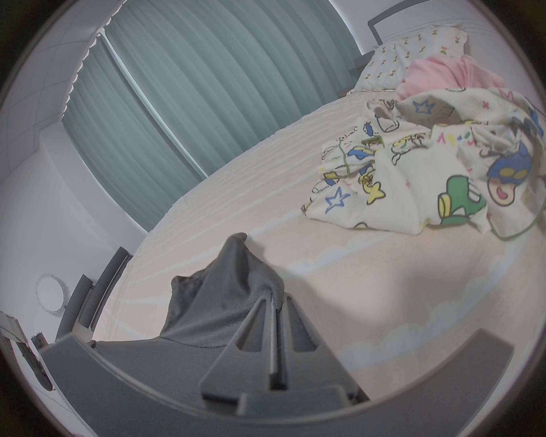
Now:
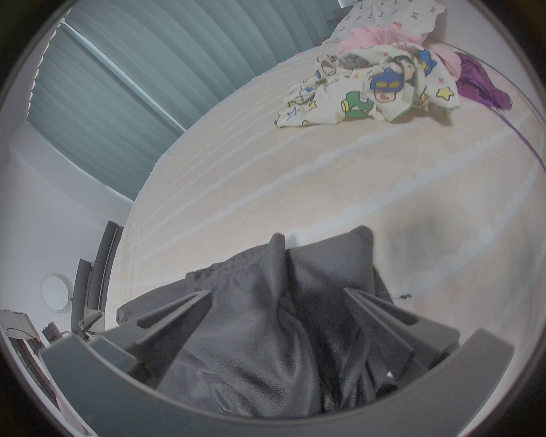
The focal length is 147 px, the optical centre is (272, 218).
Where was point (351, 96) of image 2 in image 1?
[454, 185]
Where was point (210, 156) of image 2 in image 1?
[212, 231]
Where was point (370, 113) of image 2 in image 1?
[474, 218]
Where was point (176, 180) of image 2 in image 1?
[175, 245]
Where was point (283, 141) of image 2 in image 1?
[316, 255]
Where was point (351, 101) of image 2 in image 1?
[456, 196]
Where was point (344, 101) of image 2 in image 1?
[443, 196]
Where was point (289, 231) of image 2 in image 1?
out of view
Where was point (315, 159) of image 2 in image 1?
[382, 333]
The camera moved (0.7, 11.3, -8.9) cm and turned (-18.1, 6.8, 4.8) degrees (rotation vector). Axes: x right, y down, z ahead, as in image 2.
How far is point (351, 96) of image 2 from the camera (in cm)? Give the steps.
Match in image 1: (454, 185)
Lens distortion: too large to triangulate
Depth ≈ 14.7 cm
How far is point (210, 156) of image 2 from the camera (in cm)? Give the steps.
Match in image 1: (212, 231)
Lens distortion: too large to triangulate
Depth ≈ 35.4 cm
